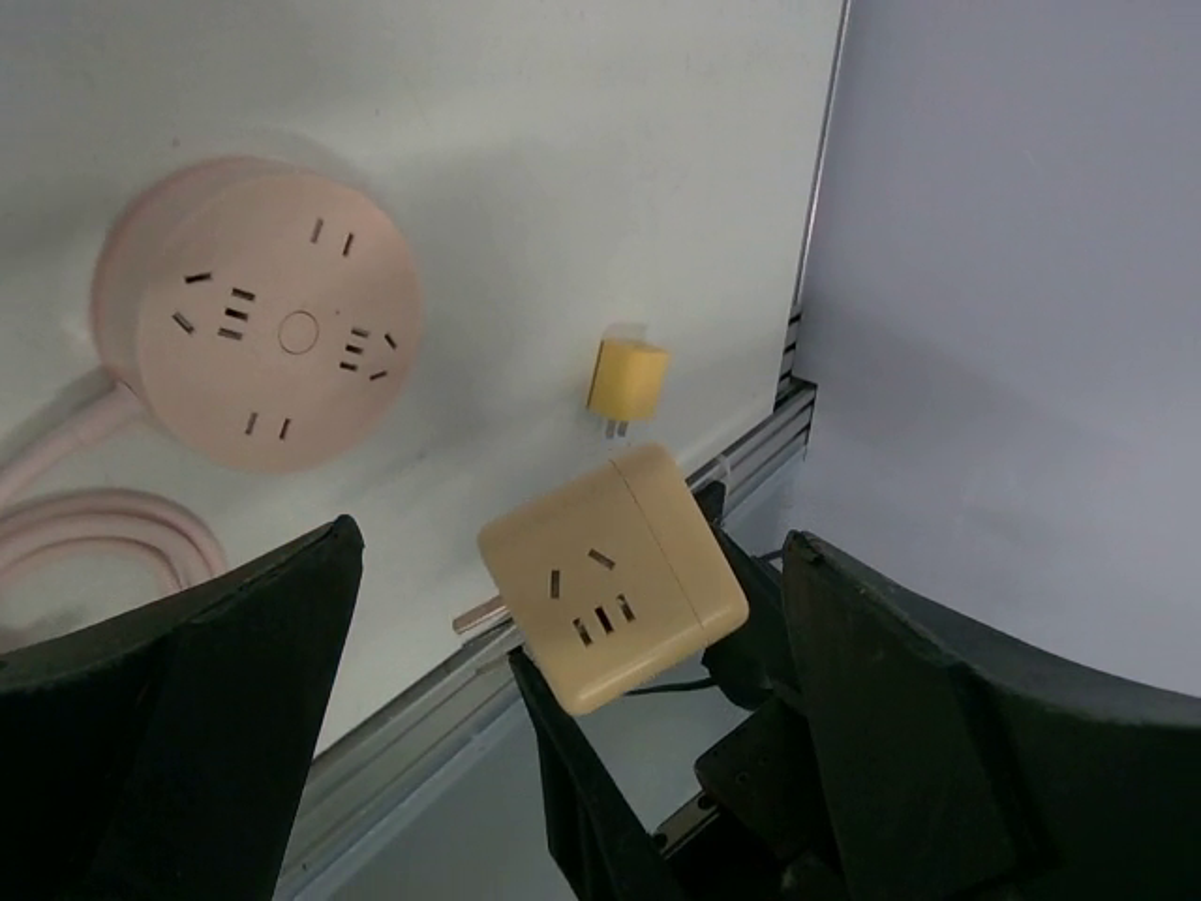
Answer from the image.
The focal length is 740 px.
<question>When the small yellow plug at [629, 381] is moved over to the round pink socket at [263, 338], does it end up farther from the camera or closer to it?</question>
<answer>Closer</answer>
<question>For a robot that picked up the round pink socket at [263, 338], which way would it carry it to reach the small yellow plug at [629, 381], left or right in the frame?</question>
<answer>Right</answer>
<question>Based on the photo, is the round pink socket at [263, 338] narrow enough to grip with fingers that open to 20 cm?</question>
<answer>Yes</answer>
